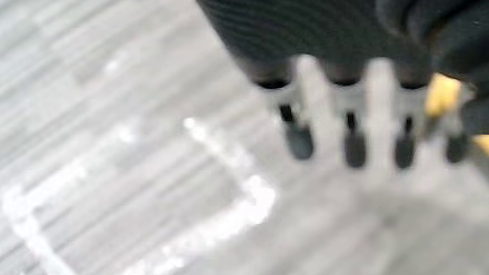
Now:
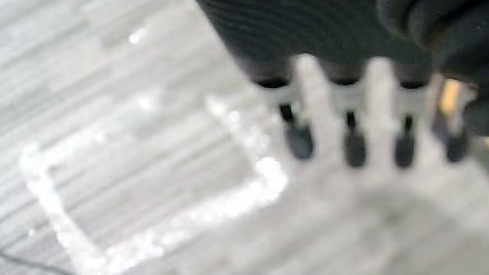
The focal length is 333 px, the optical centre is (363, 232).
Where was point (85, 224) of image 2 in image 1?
[74, 262]
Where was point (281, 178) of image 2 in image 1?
[270, 195]
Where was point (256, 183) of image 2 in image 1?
[244, 203]
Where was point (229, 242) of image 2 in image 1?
[223, 265]
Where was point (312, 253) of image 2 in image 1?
[308, 267]
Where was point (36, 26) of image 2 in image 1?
[8, 68]
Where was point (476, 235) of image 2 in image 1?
[472, 231]
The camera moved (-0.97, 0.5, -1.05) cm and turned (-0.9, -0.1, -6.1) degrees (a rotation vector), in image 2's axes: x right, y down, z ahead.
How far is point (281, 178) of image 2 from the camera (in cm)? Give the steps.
Match in image 1: (270, 195)
Lens distortion: small
Corrected for the turn = (270, 195) rotated by (0.9, 0.1, 6.1) degrees = (275, 180)
Shift in x = 275 − 281 = -6 px, too small to triangulate
Depth by eye ≈ 63.2 cm
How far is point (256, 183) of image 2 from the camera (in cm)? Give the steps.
Match in image 1: (244, 203)
Lens distortion: small
Corrected for the turn = (244, 203) rotated by (0.9, 0.1, 6.1) degrees = (248, 185)
Shift in x = 248 − 256 = -8 px, too small to triangulate
Depth by eye ≈ 62.9 cm
